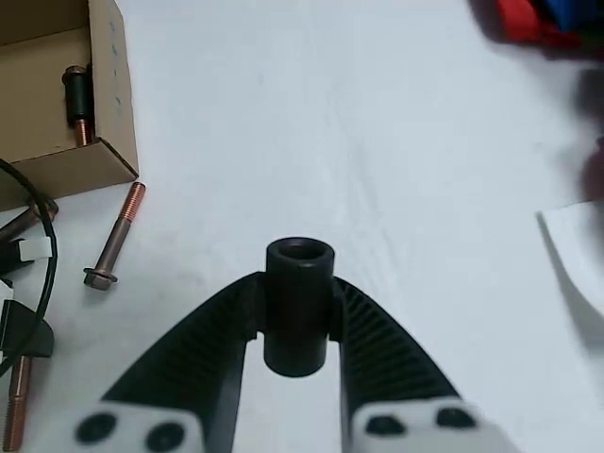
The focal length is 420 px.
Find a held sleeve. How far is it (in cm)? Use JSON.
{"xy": [298, 321], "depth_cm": 12.8}
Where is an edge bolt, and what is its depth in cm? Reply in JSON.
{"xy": [15, 405], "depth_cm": 24.8}
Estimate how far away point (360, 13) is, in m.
0.337
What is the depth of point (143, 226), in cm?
28.6
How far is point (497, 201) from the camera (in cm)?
27.9
